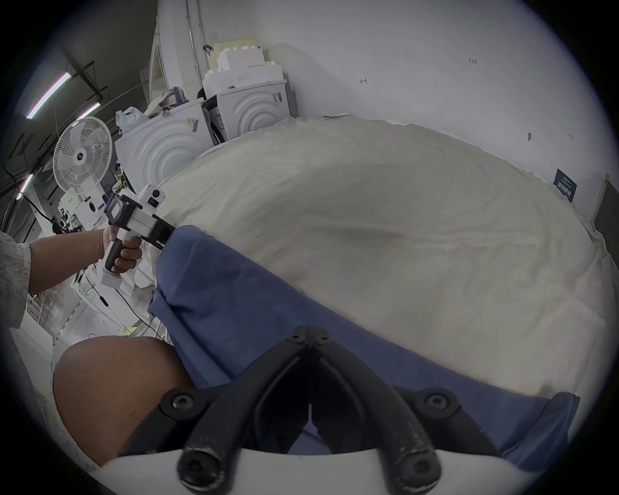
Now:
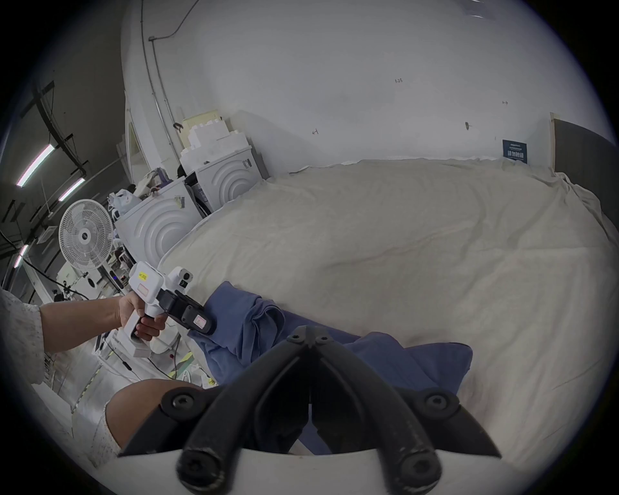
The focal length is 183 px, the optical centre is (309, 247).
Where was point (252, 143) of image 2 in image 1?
[288, 78]
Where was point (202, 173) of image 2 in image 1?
[224, 98]
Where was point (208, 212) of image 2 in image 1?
[222, 140]
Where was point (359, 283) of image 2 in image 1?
[422, 275]
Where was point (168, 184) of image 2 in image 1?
[183, 104]
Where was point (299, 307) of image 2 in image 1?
[324, 289]
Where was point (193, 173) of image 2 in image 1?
[214, 96]
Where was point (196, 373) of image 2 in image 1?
hidden
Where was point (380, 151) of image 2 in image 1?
[432, 123]
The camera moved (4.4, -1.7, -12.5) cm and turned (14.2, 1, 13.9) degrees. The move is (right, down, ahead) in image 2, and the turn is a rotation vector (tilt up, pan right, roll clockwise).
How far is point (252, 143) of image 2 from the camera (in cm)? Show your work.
Same point in image 1: (288, 78)
Lens distortion: too large to triangulate
Estimated depth ≈ 148.0 cm
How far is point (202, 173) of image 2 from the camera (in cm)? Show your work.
Same point in image 1: (224, 98)
Lens distortion: too large to triangulate
Estimated depth ≈ 107.9 cm
